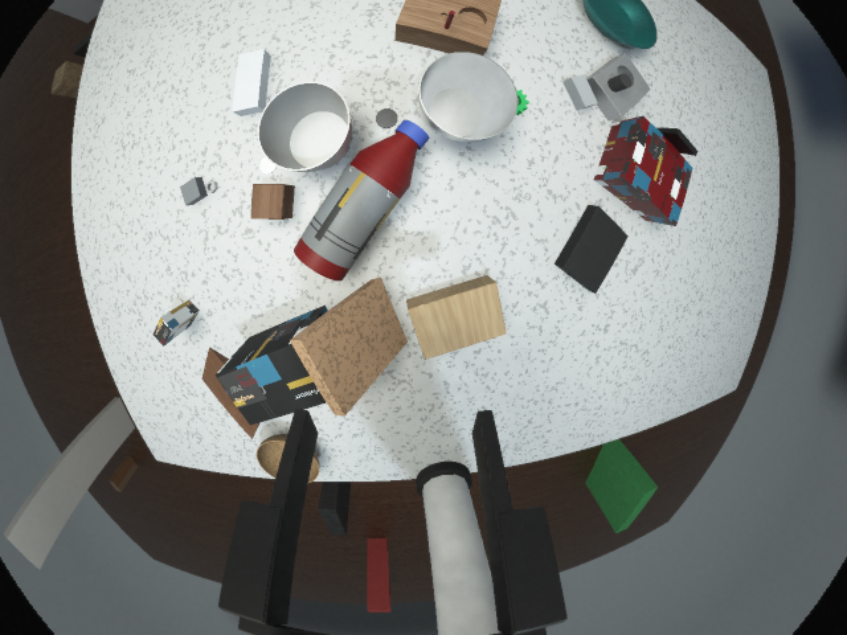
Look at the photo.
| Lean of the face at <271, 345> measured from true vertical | 1° |
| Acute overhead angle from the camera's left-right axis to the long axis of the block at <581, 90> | 63° |
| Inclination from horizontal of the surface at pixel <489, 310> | 0° |
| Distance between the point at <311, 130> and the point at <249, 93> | 0.08 m |
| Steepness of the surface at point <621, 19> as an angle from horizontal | 1° |
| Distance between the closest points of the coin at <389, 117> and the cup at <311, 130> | 0.03 m |
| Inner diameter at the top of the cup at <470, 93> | 0.08 m |
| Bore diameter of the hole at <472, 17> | 0.03 m |
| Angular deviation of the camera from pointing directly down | 22° |
